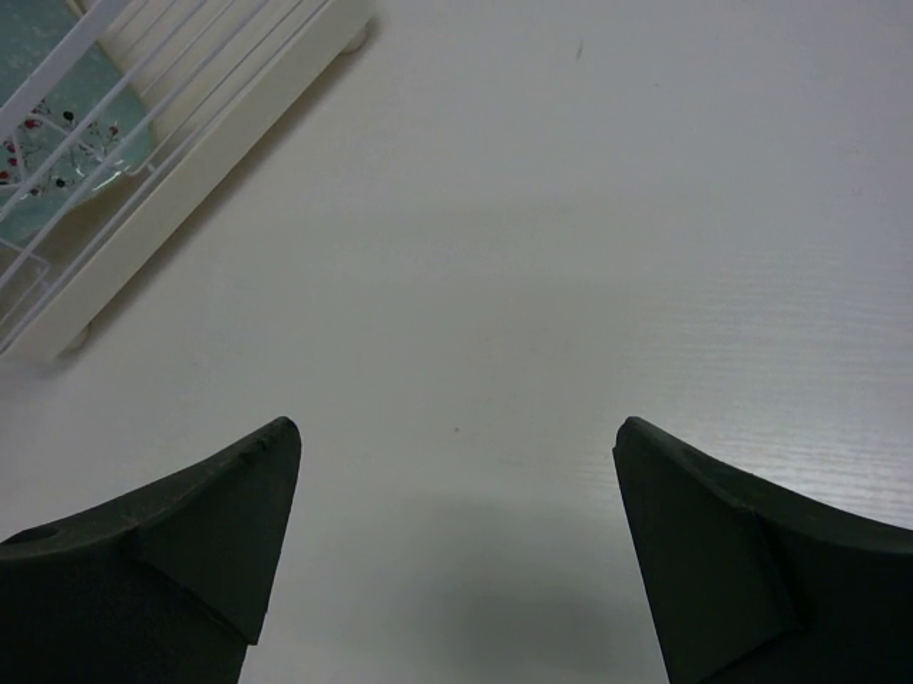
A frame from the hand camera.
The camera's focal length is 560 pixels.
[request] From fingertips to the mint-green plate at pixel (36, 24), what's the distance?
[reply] 426 millimetres
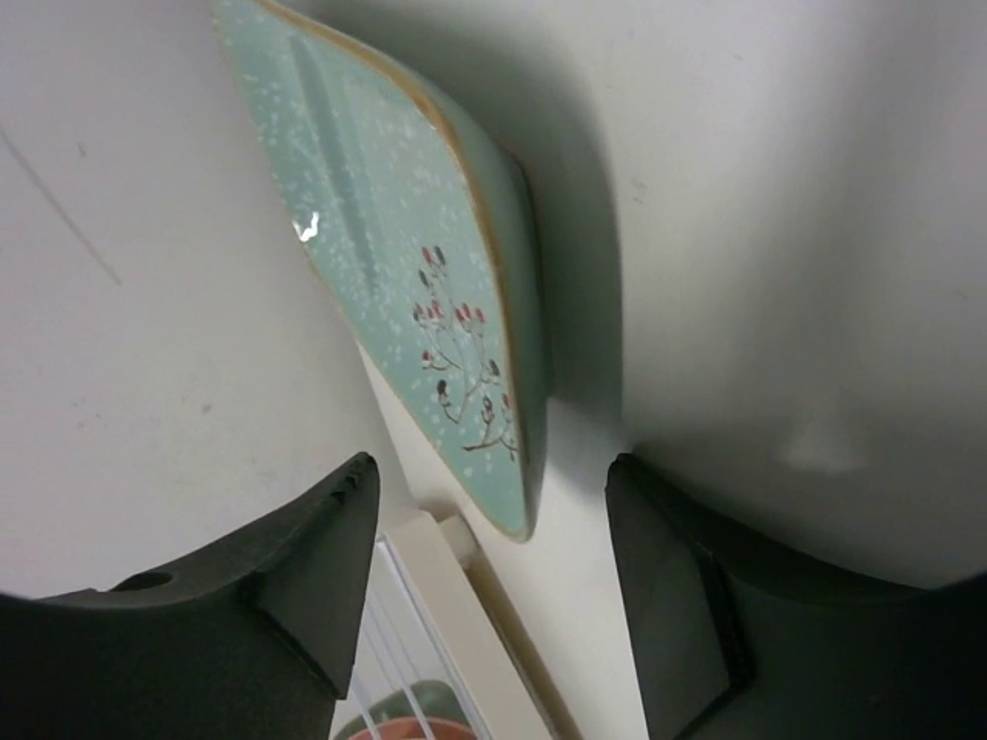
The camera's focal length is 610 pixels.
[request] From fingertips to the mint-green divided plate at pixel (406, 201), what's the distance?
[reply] 88 millimetres
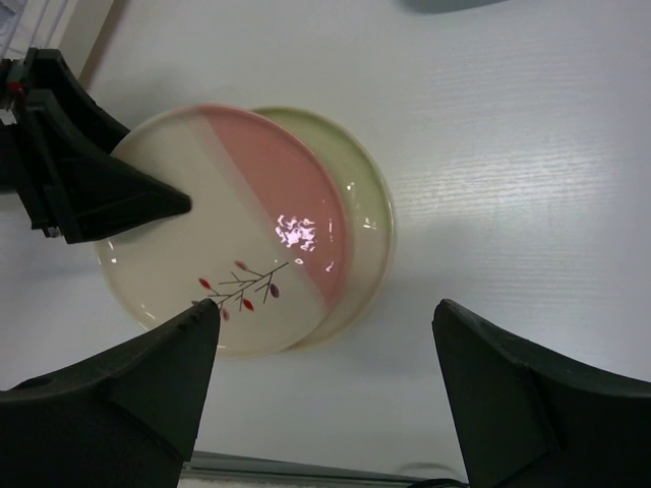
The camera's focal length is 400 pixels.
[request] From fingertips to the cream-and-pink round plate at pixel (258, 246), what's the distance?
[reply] 188 millimetres
